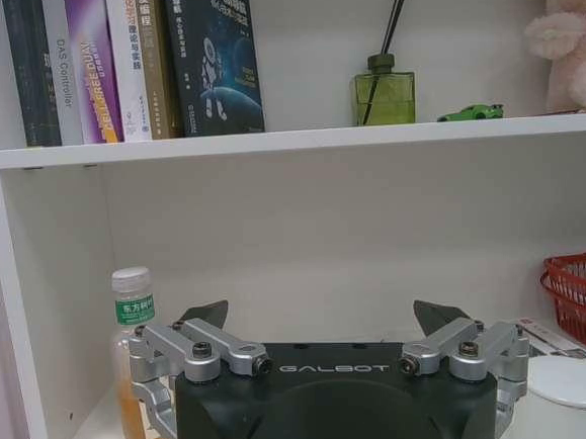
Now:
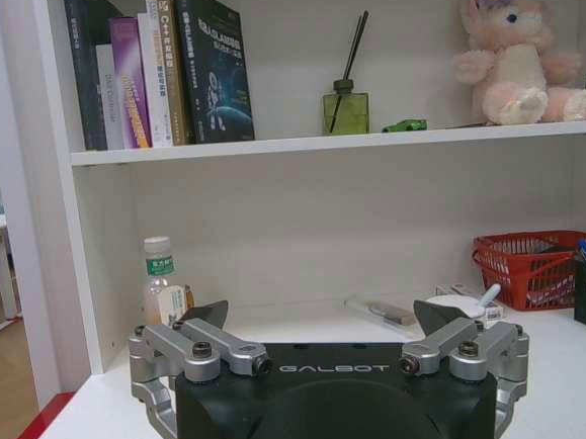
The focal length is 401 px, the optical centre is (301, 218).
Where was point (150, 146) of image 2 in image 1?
[120, 140]
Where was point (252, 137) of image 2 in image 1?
[261, 129]
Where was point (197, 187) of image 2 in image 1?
[191, 196]
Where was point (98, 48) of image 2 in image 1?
[45, 0]
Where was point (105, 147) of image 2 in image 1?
[58, 142]
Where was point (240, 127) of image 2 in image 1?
[246, 117]
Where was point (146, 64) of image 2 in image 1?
[113, 23]
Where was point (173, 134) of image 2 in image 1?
[152, 123]
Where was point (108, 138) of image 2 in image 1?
[62, 129]
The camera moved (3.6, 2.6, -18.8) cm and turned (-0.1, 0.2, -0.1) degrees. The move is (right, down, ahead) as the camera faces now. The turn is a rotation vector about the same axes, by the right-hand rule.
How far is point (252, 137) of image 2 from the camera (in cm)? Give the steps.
In image 1: (261, 129)
Lens distortion: small
Without the rotation = (261, 129) rotated by (0.1, -0.2, 0.1) degrees = (260, 128)
Parallax in y = 128 - 137 = -9 px, too small to triangulate
Depth by eye ≈ 74.8 cm
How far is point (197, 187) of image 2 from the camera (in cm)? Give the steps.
In image 1: (191, 196)
Lens distortion: small
Without the rotation = (191, 196) rotated by (0.1, -0.2, 0.1) degrees = (190, 195)
Parallax in y = 195 - 187 = 8 px, too small to triangulate
Depth by eye ≈ 82.9 cm
